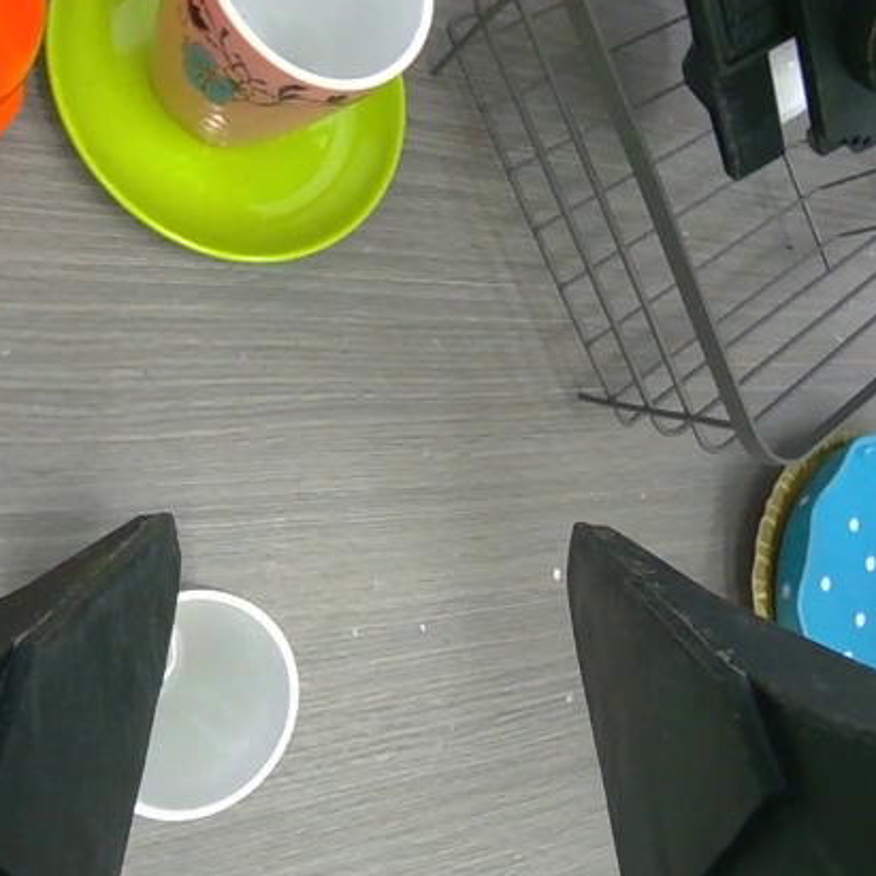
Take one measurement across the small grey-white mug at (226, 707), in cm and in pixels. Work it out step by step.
Physical size ≈ 6.5 cm
Endpoints: (205, 817), (248, 602)
Size in the image = √((248 − 205)² + (817 − 602)²) = 219 px
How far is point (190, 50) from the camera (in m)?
0.303
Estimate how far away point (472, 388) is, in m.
0.439
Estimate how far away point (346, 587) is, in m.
0.401
